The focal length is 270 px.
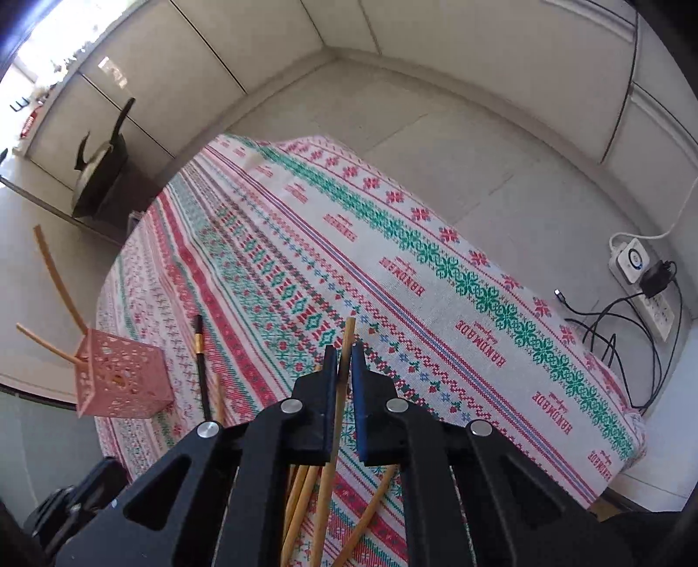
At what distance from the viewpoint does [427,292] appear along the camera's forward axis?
174mm

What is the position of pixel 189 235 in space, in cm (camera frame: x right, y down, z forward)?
(-19.4, -6.6, 29.2)

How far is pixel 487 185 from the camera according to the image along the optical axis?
46.9 centimetres

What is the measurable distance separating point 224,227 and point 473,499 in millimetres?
310

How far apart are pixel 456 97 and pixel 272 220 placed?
0.70 m

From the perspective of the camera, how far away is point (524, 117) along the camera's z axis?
426 millimetres

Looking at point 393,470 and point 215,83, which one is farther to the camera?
point 215,83

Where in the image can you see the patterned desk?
(436, 244)

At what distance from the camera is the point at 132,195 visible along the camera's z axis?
674 millimetres

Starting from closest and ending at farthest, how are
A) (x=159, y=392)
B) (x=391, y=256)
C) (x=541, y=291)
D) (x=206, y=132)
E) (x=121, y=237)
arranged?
(x=391, y=256) → (x=159, y=392) → (x=541, y=291) → (x=121, y=237) → (x=206, y=132)

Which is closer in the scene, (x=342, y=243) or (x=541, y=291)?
(x=342, y=243)

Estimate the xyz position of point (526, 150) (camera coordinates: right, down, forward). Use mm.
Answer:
(423, -322, 458)

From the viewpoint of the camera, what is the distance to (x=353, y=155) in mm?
256

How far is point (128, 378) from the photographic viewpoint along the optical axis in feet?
0.62

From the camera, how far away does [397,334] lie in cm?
17.6

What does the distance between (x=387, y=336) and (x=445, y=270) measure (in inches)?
2.35

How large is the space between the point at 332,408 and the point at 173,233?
1.151 feet

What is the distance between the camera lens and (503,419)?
0.13 meters
